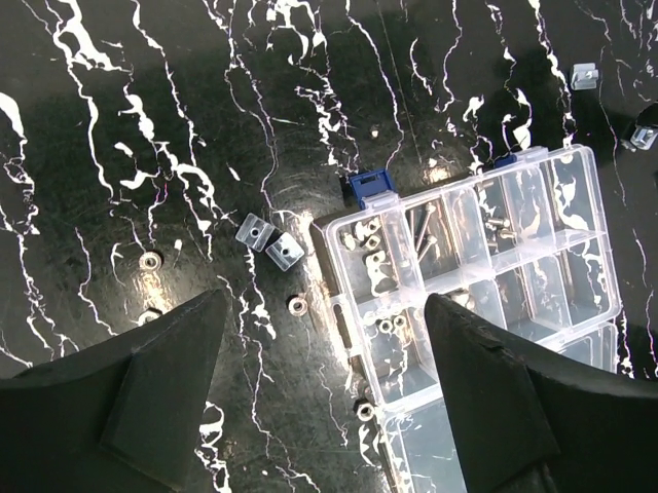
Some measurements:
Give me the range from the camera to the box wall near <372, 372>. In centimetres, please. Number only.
25.8
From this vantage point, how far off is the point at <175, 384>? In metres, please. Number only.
0.102
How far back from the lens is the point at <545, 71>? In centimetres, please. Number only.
31.1
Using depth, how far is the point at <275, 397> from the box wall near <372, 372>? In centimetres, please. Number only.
7.7
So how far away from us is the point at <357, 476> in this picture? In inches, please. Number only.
12.0
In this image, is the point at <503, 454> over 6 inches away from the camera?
No
